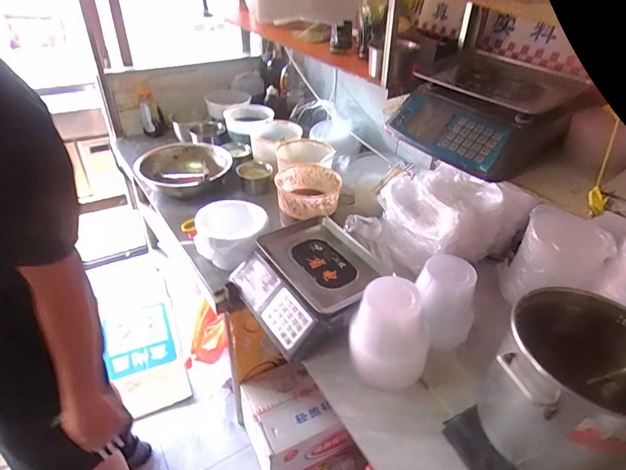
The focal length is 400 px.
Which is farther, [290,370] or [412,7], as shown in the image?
[290,370]

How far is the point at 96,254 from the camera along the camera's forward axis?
6.957 ft

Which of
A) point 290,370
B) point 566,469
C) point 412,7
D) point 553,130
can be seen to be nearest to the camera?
point 566,469

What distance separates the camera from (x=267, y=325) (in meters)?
0.944

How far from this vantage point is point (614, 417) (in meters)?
0.572

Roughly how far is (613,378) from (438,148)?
1.769ft

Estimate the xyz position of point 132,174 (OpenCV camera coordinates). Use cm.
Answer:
(-65.1, -21.9, 143.1)

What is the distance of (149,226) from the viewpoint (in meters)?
2.033

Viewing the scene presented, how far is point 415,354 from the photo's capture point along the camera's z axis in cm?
81.3

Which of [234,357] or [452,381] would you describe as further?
[234,357]

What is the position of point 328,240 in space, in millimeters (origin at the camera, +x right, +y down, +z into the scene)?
(45, 17, 1135)

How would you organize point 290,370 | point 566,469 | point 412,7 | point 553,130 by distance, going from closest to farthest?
point 566,469 < point 553,130 < point 412,7 < point 290,370

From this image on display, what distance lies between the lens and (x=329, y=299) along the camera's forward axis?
936 millimetres

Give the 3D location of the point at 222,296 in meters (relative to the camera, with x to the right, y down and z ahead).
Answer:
(-0.238, 0.161, 1.044)

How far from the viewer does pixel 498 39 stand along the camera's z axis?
1073mm

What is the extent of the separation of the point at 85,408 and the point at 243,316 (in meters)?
0.477

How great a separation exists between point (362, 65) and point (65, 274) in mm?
984

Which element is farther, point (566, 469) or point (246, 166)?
point (246, 166)

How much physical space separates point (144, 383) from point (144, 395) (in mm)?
49

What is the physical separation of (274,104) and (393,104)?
3.169 feet

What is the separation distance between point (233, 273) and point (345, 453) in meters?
0.820

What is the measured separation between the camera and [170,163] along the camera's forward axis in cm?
154.0

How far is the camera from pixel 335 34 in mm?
1126
